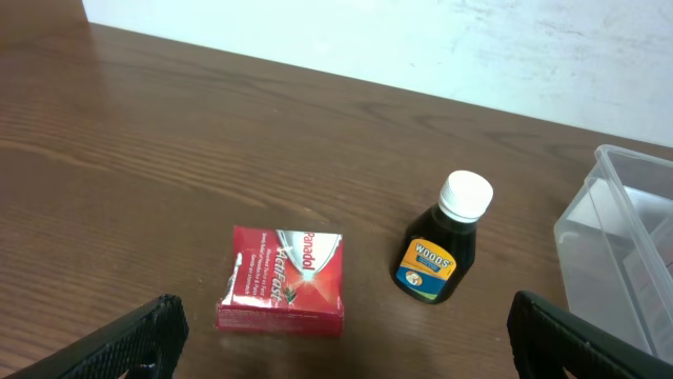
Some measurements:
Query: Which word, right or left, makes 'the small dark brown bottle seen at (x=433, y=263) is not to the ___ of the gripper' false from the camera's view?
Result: right
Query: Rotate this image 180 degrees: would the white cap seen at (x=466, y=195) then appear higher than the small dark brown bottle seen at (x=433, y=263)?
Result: no
